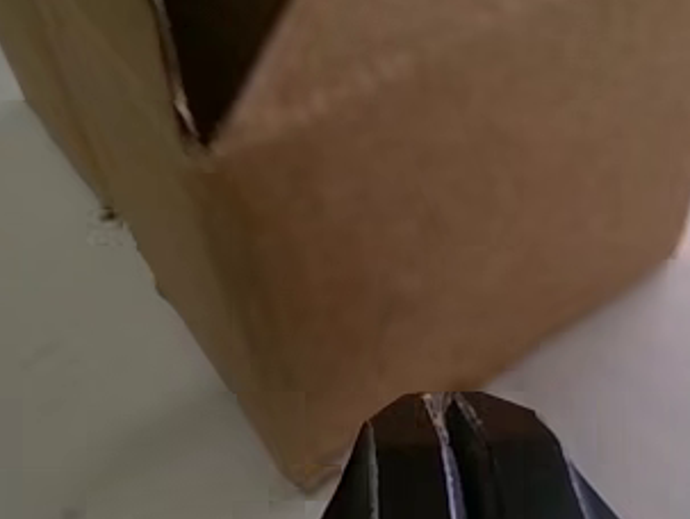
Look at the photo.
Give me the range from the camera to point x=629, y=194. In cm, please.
11 cm
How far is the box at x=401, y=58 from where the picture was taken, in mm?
77 mm
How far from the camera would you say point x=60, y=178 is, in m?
0.16 m
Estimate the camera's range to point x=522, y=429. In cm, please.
7 cm
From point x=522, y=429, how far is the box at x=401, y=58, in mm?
33 mm
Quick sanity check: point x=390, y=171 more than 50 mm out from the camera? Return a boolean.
true
